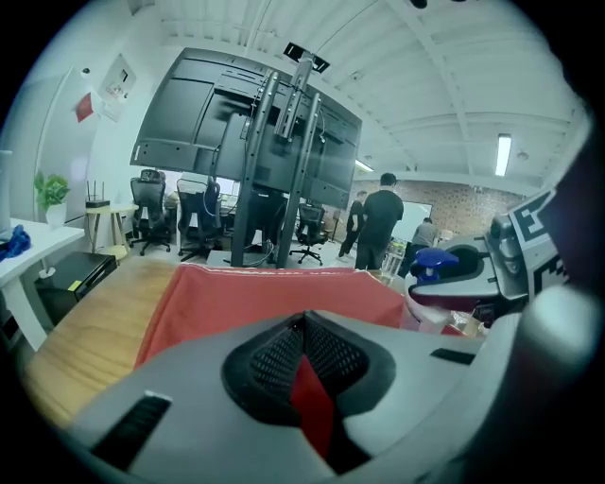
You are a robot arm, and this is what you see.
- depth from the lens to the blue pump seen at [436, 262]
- 5.0 inches from the camera.
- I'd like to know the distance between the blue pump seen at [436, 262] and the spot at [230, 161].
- 27.6 inches or so.
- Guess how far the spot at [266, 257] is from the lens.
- I'd say 28.8 inches.
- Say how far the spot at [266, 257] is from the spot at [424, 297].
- 27.3 inches
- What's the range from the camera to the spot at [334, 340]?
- That's 2.7 inches.
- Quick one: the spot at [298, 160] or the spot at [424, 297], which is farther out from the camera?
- The spot at [298, 160] is the more distant one.
